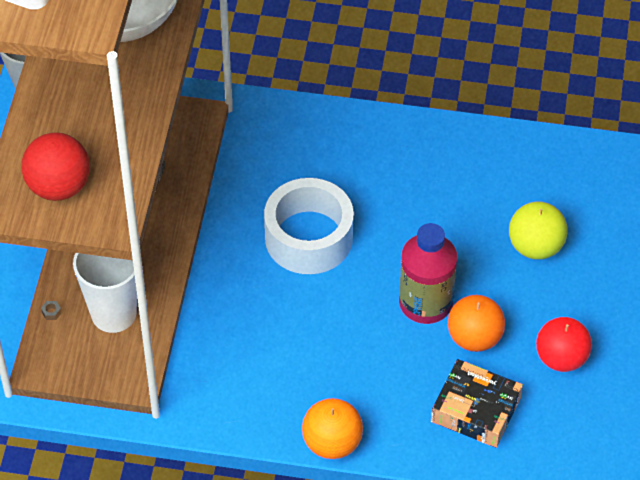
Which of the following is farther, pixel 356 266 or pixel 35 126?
pixel 356 266

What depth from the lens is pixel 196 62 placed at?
372.9cm

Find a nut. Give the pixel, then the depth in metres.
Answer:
(51, 306), 2.347 metres

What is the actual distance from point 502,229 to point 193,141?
38.0 centimetres

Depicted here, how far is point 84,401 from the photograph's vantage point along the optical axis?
7.509 feet

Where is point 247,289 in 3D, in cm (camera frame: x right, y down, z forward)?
(-8.2, 5.6, 238.3)

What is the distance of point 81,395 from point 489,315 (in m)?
0.453

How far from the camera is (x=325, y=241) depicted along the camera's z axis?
2.363 metres

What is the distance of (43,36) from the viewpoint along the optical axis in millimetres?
1809

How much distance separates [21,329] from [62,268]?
0.280 ft

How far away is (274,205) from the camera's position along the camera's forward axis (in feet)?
7.847

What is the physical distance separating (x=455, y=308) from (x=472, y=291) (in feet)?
0.253

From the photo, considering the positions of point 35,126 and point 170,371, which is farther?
point 170,371

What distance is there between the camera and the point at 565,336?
228.1 centimetres

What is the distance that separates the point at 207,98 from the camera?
254.4 centimetres

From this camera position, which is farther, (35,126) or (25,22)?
(35,126)

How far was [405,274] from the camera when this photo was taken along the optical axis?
2.302 metres

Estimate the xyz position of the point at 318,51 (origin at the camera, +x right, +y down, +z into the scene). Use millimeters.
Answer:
(-3, -336, 3744)

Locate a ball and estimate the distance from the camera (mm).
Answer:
(55, 166), 2021 mm
